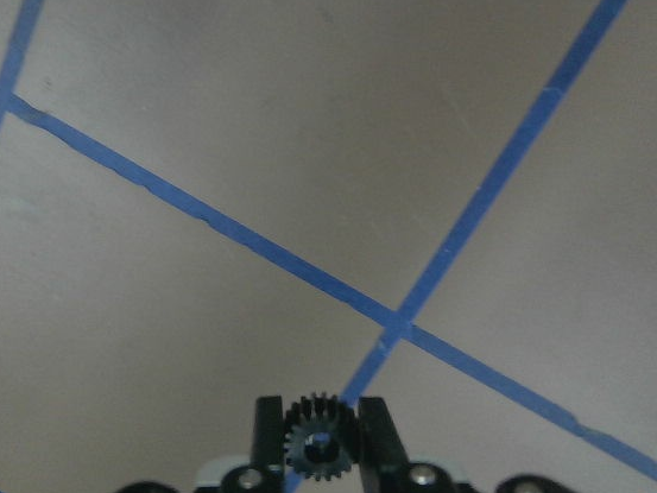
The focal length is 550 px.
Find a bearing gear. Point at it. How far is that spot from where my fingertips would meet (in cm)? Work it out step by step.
Where the fingertips would meet: pixel (321, 435), depth ≈ 16.0 cm
Bearing gear: pixel (320, 423), depth ≈ 15.1 cm
Forward = object depth - fingertip depth = 15.1 - 16.0 = -0.9 cm
Right of the fingertips ≈ -0.1 cm
Down from the fingertips ≈ -0.7 cm
Straight-line distance = sqrt(forward^2 + right^2 + down^2) = sqrt((-0.9)^2 + (-0.1)^2 + (-0.7)^2) = 1.1 cm
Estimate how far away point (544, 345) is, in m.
0.284
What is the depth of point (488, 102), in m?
0.257
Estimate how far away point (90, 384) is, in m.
0.327
